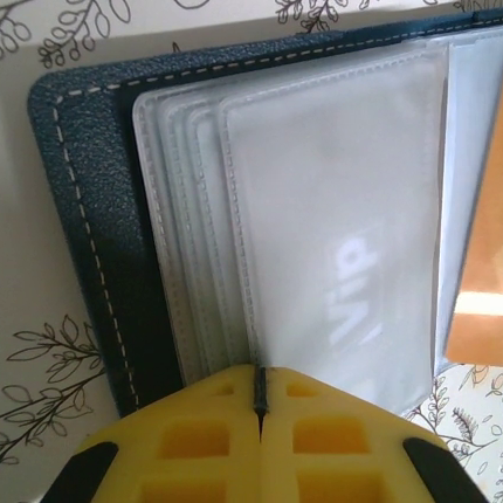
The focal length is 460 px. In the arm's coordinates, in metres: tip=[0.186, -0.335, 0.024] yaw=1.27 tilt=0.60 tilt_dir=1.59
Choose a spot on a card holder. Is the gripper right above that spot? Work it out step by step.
Card holder: pixel (95, 234)
Spot straight below the gripper: (234, 366)
Gap right in the picture: about -0.028 m
Gap up in the picture: about 0.037 m
Picture right, in the arm's axes = (cos(yaw), sin(yaw)) = (cos(1.27), sin(1.27)) = (0.296, 0.955)
Picture up, in the arm's axes = (-sin(yaw), cos(yaw)) = (-0.955, 0.296)
Move = gap right * picture right + gap up * picture up = -0.028 * (0.296, 0.955) + 0.037 * (-0.955, 0.296) = (-0.044, -0.016) m
Goal = tip + move = (0.186, -0.335) + (-0.044, -0.016) = (0.142, -0.351) m
Length of the move = sqrt((-0.044)^2 + (-0.016)^2) = 0.047 m
Lined up (within 0.02 m)? 0.047 >= 0.02, so no
